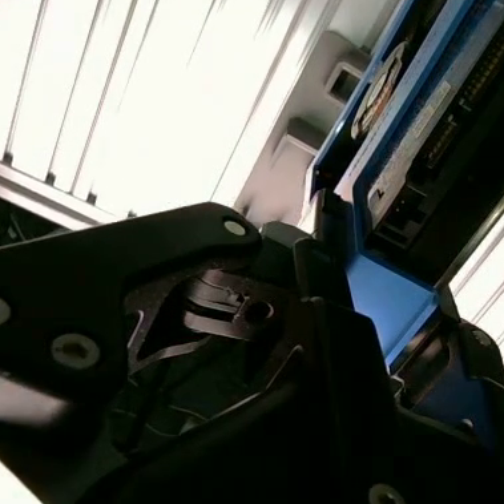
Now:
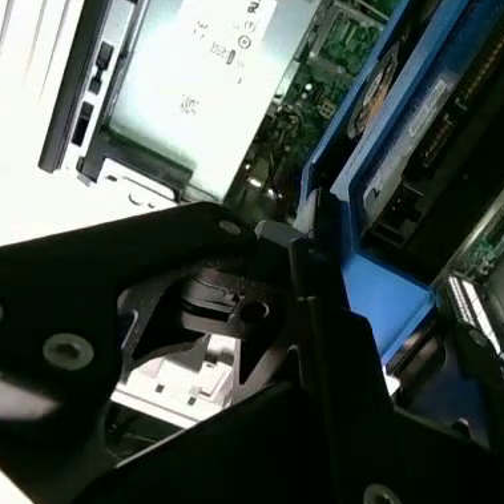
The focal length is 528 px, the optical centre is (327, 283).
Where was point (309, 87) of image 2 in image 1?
out of view
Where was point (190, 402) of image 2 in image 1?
hidden
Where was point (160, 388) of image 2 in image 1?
hidden
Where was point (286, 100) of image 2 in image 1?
out of view
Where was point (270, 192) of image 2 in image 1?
hidden
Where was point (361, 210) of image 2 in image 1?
moved
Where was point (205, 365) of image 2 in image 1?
hidden
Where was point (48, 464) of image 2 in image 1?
on the gripper
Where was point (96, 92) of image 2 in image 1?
out of view
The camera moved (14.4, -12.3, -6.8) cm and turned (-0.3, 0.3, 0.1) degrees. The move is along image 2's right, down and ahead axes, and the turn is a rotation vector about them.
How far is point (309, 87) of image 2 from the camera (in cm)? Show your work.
In image 1: out of view, so can't triangulate
Depth ≈ 41.1 cm
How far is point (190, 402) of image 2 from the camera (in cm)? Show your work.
In image 1: hidden, so can't triangulate
Depth ≈ 62.3 cm
